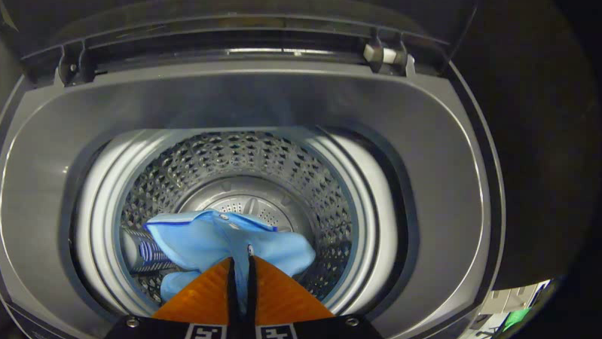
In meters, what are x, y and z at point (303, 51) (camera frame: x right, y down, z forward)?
(0.005, -0.086, 0.142)

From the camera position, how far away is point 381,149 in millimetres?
190

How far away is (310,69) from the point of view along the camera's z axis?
12.2cm

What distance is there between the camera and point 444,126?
0.14 meters

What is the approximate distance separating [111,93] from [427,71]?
216 millimetres

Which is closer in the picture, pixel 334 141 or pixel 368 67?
pixel 368 67

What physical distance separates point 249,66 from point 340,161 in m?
0.11

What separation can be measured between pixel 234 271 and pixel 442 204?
14.1 cm

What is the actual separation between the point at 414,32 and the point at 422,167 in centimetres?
10.8

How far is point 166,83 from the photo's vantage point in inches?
4.35

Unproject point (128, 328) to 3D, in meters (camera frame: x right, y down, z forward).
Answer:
(-0.051, 0.062, 0.049)

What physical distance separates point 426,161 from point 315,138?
87 millimetres

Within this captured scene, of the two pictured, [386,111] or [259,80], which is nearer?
[259,80]

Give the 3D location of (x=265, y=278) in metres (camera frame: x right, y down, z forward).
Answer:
(-0.015, 0.064, 0.114)

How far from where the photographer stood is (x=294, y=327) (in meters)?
0.07

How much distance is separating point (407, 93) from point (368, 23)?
0.06 metres

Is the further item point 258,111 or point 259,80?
point 258,111

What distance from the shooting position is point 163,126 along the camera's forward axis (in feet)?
0.48

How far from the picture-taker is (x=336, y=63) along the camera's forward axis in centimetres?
13.0

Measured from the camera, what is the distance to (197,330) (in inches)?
2.32

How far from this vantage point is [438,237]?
149 mm
